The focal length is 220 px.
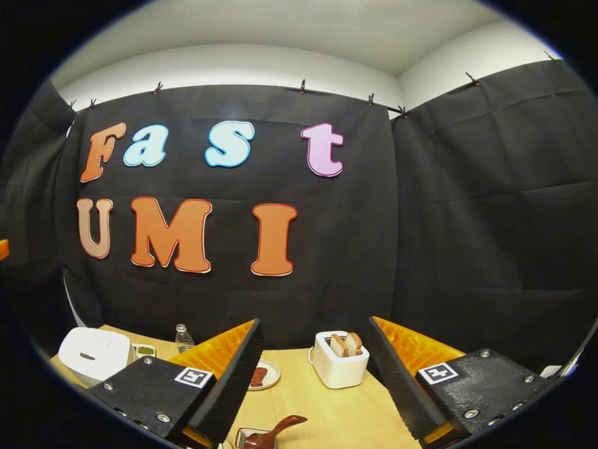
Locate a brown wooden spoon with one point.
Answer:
(273, 434)

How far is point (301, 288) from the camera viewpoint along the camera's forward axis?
2.746ft

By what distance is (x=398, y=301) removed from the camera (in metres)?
0.82

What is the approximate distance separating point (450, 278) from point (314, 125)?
896mm

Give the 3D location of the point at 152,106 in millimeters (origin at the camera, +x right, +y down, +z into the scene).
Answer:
(-700, -617, 690)

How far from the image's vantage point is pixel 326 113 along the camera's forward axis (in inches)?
34.83

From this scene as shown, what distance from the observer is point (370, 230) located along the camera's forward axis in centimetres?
88.1

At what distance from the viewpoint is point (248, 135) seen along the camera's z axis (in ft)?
2.60

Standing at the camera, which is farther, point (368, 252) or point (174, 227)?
point (368, 252)

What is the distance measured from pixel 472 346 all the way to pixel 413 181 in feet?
2.64

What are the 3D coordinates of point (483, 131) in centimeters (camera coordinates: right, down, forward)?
(66.6, -39.1, 49.9)

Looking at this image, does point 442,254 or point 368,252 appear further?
point 368,252

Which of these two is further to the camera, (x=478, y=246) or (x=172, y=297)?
(x=172, y=297)

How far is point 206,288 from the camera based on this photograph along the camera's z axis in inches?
29.72

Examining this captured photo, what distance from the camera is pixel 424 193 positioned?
782 mm

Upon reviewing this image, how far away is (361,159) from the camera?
901mm

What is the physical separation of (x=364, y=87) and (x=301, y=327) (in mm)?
1768

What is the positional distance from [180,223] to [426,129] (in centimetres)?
113.0
